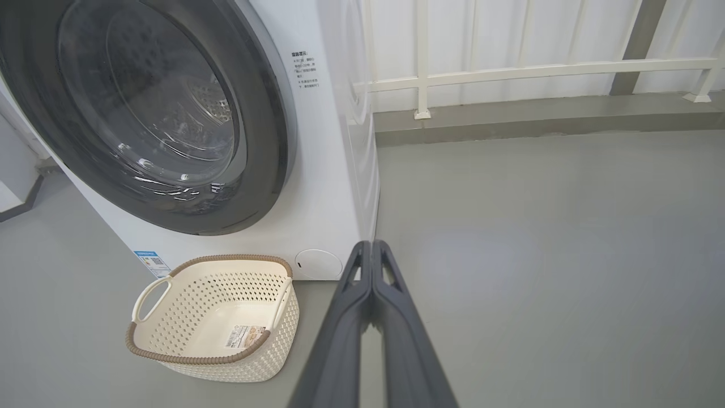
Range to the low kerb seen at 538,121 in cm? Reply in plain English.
The distance from the camera to the low kerb seen at 538,121 is 108.2 centimeters.

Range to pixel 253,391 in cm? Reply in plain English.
The distance from the camera to pixel 253,391 is 48.6 centimeters.

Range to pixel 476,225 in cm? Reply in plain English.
The distance from the camera to pixel 476,225 is 74.9 centimeters.

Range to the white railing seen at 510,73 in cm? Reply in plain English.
The distance from the camera to the white railing seen at 510,73 is 108.3 centimeters.

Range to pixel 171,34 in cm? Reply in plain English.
The distance from the camera to pixel 171,34 is 36.5 centimeters.

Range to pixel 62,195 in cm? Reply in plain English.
The distance from the camera to pixel 62,195 is 127.2 centimeters.

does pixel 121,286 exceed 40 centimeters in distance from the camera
yes

